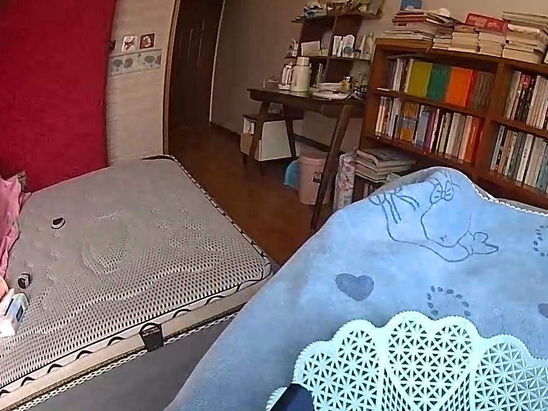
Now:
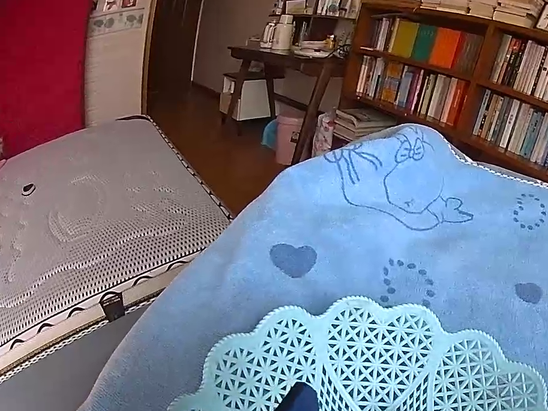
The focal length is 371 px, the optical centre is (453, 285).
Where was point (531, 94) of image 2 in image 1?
[543, 128]
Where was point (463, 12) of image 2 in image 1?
[473, 51]
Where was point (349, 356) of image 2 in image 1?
[405, 360]
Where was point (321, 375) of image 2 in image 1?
[383, 376]
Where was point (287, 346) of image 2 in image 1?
[357, 352]
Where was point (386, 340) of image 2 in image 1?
[434, 346]
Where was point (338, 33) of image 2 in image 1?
[354, 74]
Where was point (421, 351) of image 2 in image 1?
[462, 355]
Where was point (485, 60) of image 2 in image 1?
[497, 97]
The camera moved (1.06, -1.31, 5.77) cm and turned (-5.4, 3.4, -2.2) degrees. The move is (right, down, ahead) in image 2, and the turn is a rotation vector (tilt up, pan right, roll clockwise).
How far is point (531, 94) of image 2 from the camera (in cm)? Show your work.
Same point in image 1: (543, 128)
Lens distortion: too large to triangulate
Depth by eye ≈ 129.7 cm
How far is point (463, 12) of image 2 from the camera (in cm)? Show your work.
Same point in image 1: (473, 51)
Lens distortion: too large to triangulate
Depth by eye ≈ 123.4 cm
